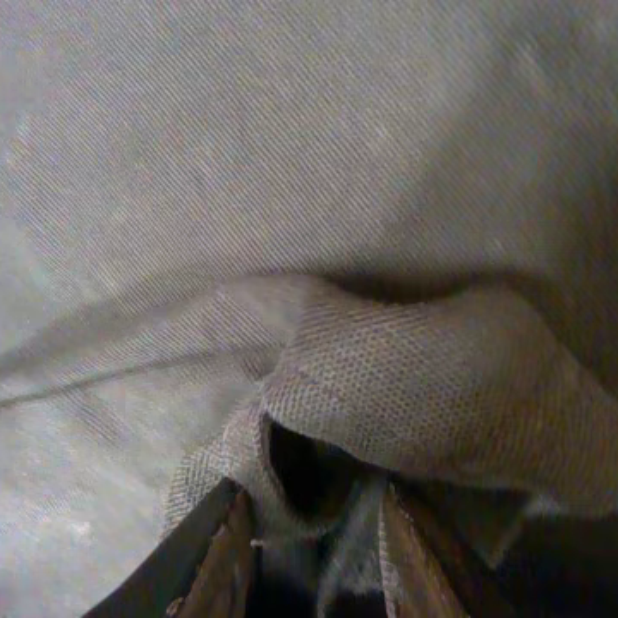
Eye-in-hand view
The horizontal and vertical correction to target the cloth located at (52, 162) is two inches to the left and two inches up.
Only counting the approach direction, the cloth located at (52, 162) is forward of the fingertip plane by two inches.
